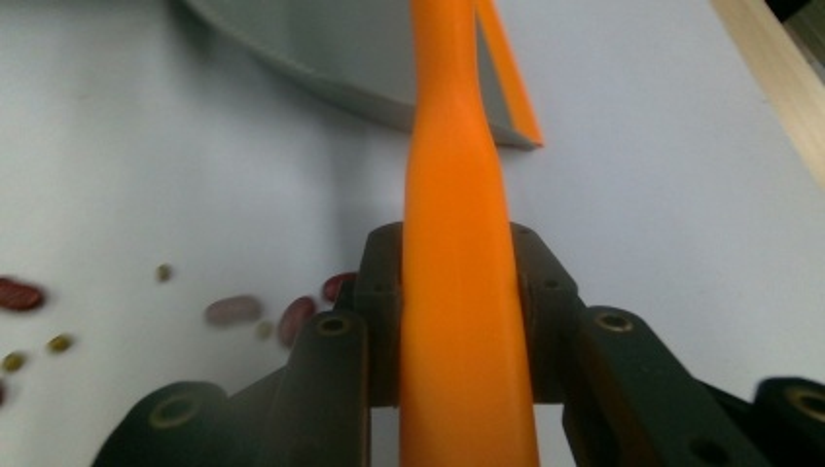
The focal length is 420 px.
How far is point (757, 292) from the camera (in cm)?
17.3
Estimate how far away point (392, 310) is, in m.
0.08
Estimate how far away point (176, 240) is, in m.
0.14
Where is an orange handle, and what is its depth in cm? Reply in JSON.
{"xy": [467, 427], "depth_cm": 6.7}
